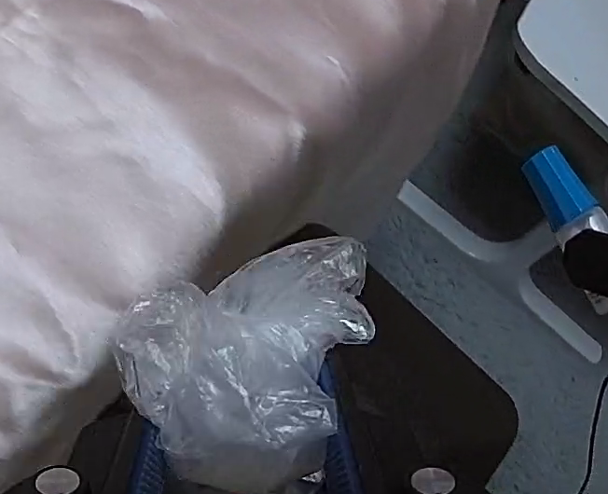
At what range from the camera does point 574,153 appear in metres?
0.64

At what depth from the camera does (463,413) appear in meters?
0.32

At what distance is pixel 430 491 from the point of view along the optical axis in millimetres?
75

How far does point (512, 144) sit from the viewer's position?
27.96 inches

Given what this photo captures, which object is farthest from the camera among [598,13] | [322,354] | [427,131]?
[598,13]

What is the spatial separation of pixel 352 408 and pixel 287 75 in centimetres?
12.0

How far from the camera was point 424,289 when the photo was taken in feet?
2.06

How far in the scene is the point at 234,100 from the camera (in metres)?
0.17

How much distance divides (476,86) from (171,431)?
0.79 meters

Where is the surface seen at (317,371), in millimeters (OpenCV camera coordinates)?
(3, 23, 105)

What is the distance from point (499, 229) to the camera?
0.68 m

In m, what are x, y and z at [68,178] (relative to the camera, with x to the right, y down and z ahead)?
(-0.063, -0.018, 0.144)

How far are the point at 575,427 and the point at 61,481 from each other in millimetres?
684

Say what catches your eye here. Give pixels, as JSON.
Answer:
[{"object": "crumpled clear plastic bag", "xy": [246, 358]}]

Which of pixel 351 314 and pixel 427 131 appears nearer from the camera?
pixel 351 314

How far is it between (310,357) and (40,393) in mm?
67

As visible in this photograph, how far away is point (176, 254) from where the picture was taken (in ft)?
0.49

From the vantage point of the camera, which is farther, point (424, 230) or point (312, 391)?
point (424, 230)
